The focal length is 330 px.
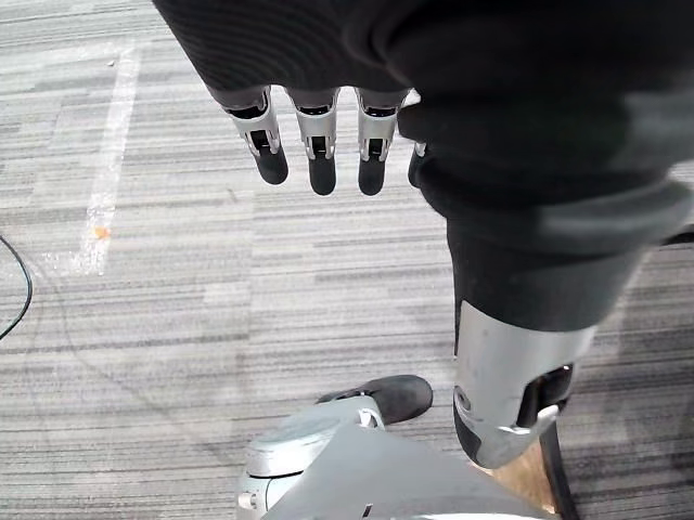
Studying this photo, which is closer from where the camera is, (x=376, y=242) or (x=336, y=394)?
(x=336, y=394)

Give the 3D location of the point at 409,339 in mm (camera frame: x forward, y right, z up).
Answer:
(554, 90, -118)

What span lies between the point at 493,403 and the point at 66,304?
0.75m

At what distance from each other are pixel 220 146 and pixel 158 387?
0.49 metres

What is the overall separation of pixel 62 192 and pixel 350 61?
85.9cm

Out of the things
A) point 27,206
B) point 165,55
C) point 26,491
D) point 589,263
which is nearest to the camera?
point 589,263

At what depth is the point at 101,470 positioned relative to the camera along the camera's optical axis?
508 millimetres

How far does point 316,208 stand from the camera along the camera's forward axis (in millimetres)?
645

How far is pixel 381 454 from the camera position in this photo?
0.630ft

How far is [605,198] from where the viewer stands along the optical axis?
0.182ft

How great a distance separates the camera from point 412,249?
0.61 m

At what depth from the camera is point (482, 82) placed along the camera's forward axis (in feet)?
0.17

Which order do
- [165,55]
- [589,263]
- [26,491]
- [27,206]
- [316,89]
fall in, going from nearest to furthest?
[589,263]
[316,89]
[26,491]
[27,206]
[165,55]

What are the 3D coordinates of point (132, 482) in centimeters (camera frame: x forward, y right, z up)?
(50.2, -34.2, -32.6)

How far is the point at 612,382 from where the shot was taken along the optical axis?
1.742ft

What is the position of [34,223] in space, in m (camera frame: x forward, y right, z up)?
(0.651, -0.642, 0.093)

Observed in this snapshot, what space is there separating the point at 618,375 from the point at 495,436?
59.7cm

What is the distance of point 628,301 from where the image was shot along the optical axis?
0.57 metres

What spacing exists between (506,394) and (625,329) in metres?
0.63

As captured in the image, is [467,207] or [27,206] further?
[27,206]

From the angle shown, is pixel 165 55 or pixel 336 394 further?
pixel 165 55

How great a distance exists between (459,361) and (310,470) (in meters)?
0.15

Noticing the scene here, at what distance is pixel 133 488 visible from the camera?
499 millimetres
